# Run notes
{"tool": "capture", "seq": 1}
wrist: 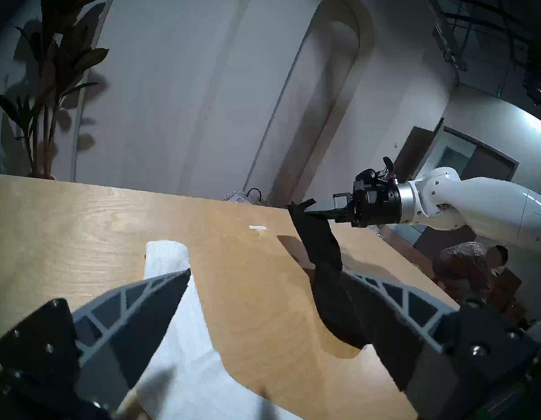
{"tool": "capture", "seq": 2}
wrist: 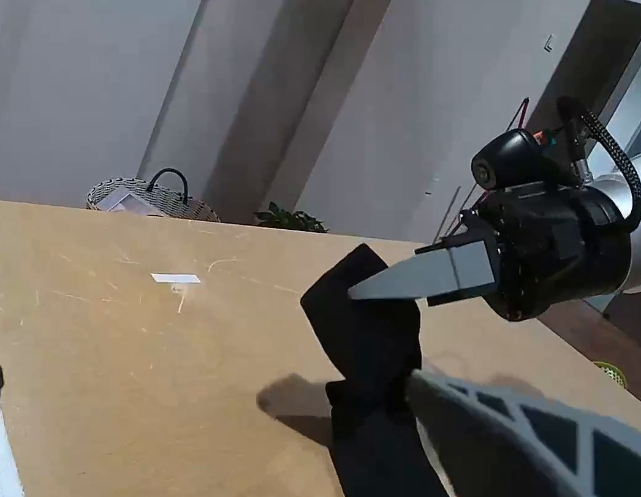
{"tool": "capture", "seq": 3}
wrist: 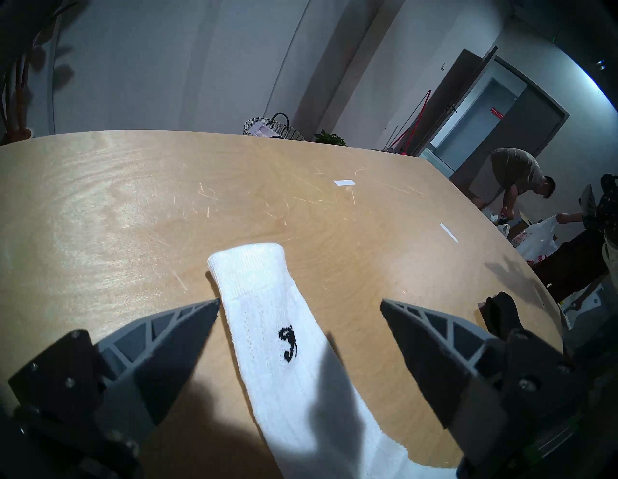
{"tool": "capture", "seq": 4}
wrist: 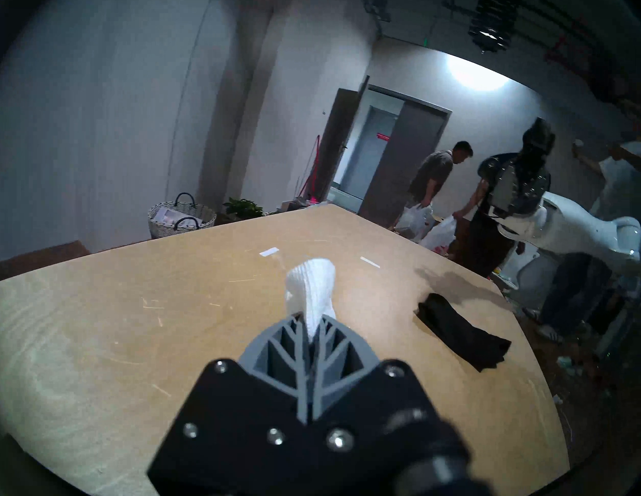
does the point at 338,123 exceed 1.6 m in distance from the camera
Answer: yes
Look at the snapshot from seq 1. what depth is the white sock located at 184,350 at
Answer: 0.20 m
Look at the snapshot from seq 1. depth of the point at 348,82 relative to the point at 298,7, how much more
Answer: 0.74 m
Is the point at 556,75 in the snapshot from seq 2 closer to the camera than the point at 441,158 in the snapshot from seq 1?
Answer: yes
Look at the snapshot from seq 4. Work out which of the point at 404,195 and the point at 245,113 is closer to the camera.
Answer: the point at 245,113
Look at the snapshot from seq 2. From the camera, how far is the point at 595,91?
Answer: 4.04 m
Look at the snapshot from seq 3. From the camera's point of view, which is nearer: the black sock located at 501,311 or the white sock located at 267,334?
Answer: the white sock
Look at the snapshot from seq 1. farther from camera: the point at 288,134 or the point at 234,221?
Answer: the point at 288,134
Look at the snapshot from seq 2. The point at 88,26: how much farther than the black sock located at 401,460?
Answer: 1.16 m
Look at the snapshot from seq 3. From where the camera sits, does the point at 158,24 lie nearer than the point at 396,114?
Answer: yes
